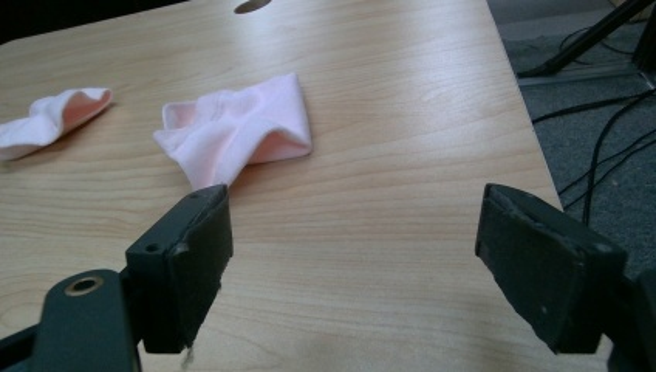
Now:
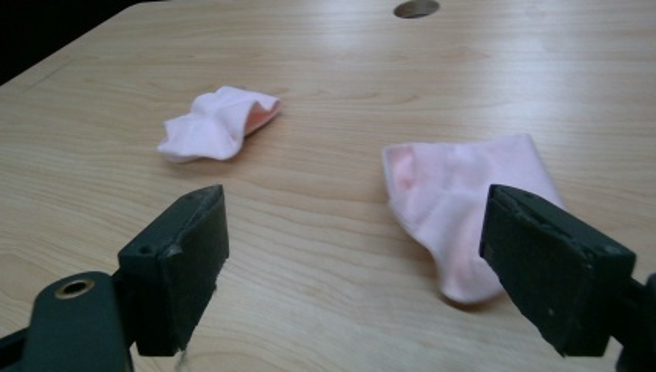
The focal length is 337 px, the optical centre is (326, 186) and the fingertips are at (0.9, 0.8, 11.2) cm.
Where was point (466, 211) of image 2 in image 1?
[225, 133]
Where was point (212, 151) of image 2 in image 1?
[34, 139]
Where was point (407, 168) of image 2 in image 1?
[188, 113]
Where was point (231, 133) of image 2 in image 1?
[54, 121]
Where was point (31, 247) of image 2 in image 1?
out of view
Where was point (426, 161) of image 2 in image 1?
[203, 105]
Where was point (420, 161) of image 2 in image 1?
[198, 106]
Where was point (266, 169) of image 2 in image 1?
[91, 148]
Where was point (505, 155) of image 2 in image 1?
[271, 90]
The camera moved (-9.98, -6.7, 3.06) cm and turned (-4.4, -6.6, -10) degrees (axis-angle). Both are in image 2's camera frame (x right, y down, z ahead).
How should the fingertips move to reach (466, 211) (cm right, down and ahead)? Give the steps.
Same point in image 1: (225, 133)
Lens distortion: small
Without the rotation = (225, 133) rotated by (4.4, 6.6, 10) degrees = (277, 95)
Parallax in x = 277 − 466 = -189 px
Pixels from centre = 277 − 326 = -49 px
Depth = (focal length × move right − pixels from centre × move ahead) ÷ parallax = (337 × (-9.98) − (-49) × 3.06) ÷ (-189) = (-3363.26 − (-149.94)) ÷ (-189) = -3213.32 ÷ (-189) = 17.0 cm
Right of the camera = (x − centre x) × depth ÷ focal length = (466 − 326) × 17.0 ÷ 337 = 7.1 cm
Down from the camera = (y − centre y) × depth ÷ focal length = (211 − 186) × 17.0 ÷ 337 = 1.3 cm
Offset = (right, down, depth) − fingertips = (7.1, 1.3, 17.0) − (0.9, 0.8, 11.2) = (6.2, 0.5, 5.8) cm
Between the fingers? no
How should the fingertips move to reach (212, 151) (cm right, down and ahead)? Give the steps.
Same point in image 1: (34, 139)
Lens distortion: small
Without the rotation = (34, 139) rotated by (4.4, 6.6, 10) degrees = (105, 74)
Parallax in x = 105 − 212 = -107 px
Pixels from centre = 105 − 326 = -221 px
Depth = (focal length × move right − pixels from centre × move ahead) ÷ parallax = (337 × (-9.98) − (-221) × 3.06) ÷ (-107) = (-3363.26 − (-676.26)) ÷ (-107) = -2687 ÷ (-107) = 25.1 cm
Right of the camera = (x − centre x) × depth ÷ focal length = (212 − 326) × 25.1 ÷ 337 = -8.5 cm
Down from the camera = (y − centre y) × depth ÷ focal length = (151 − 186) × 25.1 ÷ 337 = -2.6 cm
Offset = (right, down, depth) − fingertips = (-8.5, -2.6, 25.1) − (0.9, 0.8, 11.2) = (-9.4, -3.4, 13.9) cm
Between the fingers? no
